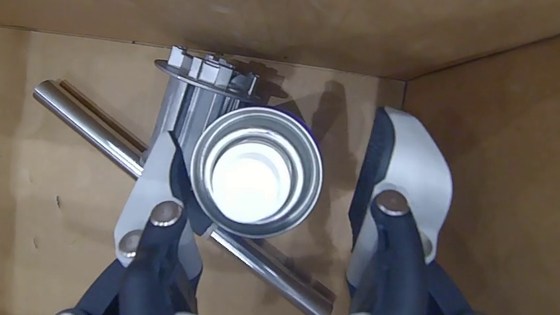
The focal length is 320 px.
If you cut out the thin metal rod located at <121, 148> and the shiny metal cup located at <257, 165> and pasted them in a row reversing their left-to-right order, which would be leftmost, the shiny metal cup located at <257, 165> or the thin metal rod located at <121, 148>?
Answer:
The shiny metal cup.
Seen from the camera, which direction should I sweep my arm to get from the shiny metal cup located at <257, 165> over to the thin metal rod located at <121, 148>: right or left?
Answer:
Left.
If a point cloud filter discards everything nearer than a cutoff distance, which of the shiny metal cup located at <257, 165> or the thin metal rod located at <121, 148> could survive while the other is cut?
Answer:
The thin metal rod.
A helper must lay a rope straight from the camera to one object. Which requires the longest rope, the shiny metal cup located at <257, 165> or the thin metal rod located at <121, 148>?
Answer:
The thin metal rod.
